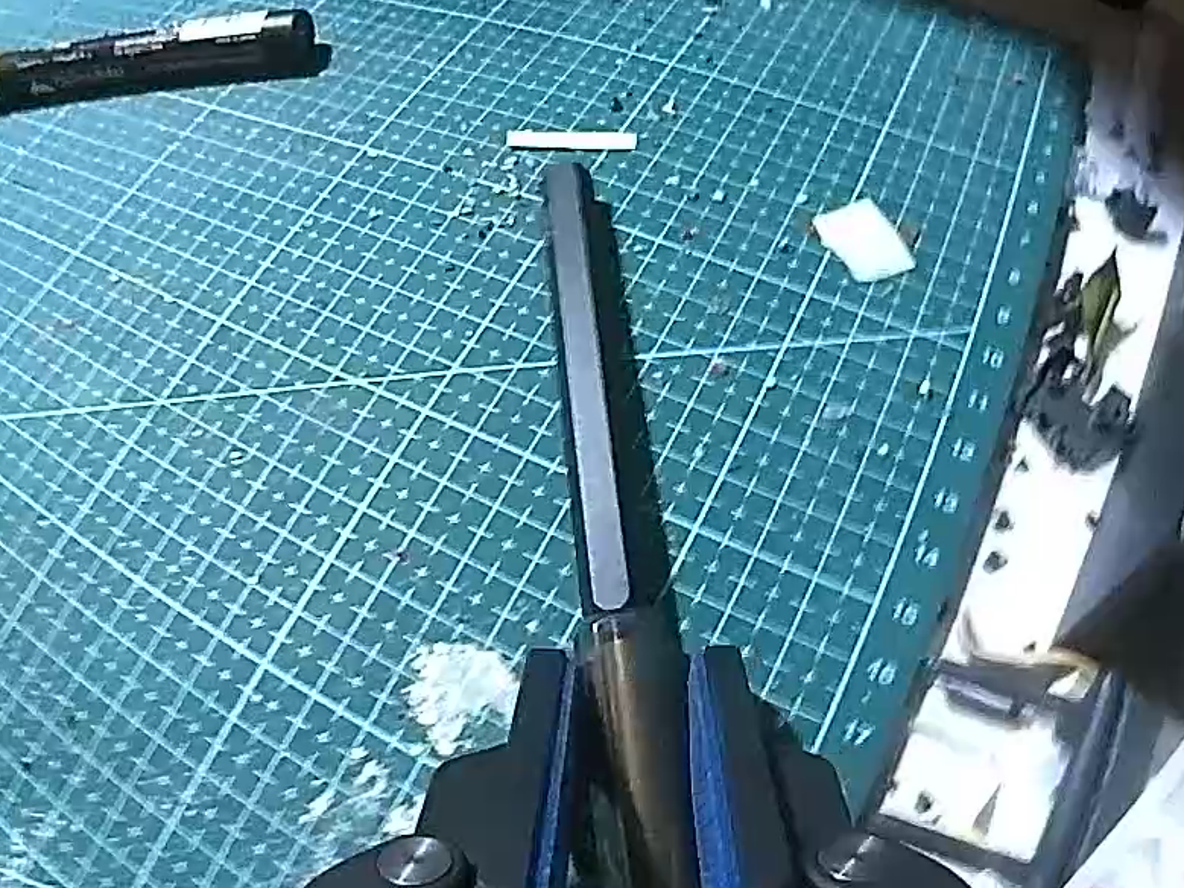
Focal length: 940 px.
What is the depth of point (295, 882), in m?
0.120
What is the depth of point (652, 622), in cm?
12.9
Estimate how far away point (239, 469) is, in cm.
15.3
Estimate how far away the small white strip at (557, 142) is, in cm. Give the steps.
Actual size ≈ 2.7 cm
Edges: (505, 142), (636, 142)
Size in the image = 636 − 505 = 131 px
Depth = focal length × actual size / size in the image = 940 × 2.7 / 131 = 19.4 cm
